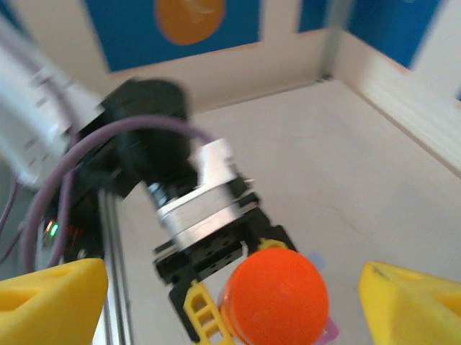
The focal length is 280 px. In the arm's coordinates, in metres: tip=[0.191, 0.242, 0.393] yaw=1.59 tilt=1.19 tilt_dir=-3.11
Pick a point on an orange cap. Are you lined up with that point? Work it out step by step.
Orange cap: at (274, 302)
Where the gripper would land if it went straight down: (234, 315)
Offset right in the picture: about 0.019 m
Offset up in the picture: about 0.007 m
Picture right, in the arm's axes = (cos(yaw), sin(yaw)) = (cos(1.59), sin(1.59)) = (-0.019, 1.000)
Picture up, in the arm's axes = (-sin(yaw), cos(yaw)) = (-1.000, -0.019)
Move = offset right * picture right + offset up * picture up = 0.019 * (-0.019, 1.000) + 0.007 * (-1.000, -0.019) = (-0.007, 0.019) m
Goal = tip + move = (0.191, 0.242) + (-0.007, 0.019) = (0.184, 0.261) m
Length of the move = sqrt((-0.007)^2 + 0.019^2) = 0.02025 m
Lined up (within 0.02 m)? 0.02025 >= 0.02, so no
